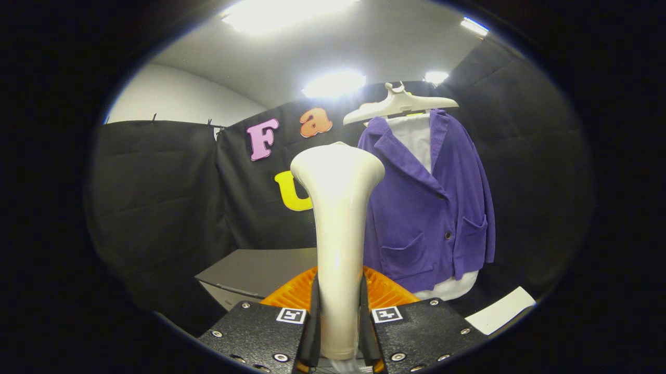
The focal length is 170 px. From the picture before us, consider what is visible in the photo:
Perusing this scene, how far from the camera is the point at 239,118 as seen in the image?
1.789 metres

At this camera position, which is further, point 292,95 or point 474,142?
point 292,95

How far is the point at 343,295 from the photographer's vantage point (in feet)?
0.320

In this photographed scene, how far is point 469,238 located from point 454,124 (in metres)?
0.377

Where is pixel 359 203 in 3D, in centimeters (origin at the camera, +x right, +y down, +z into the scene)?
(1.8, 0.8, 13.1)

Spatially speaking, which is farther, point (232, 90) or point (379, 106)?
point (232, 90)

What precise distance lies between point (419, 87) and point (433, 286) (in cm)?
146.5

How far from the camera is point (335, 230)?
119mm

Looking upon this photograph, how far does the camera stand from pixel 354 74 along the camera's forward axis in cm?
209.4

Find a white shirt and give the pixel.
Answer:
(416, 135)

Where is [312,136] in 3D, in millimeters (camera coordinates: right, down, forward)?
(-155, -435, 1057)

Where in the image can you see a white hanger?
(398,103)

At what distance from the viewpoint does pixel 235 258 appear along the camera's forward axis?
0.554 metres

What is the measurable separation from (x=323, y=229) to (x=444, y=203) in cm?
38.8

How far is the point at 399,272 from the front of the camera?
1.394 feet

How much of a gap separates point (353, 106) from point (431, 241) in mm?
1049

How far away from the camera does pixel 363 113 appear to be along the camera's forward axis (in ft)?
1.479

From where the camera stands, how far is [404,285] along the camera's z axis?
421 mm

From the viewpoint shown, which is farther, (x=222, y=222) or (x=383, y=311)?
(x=222, y=222)
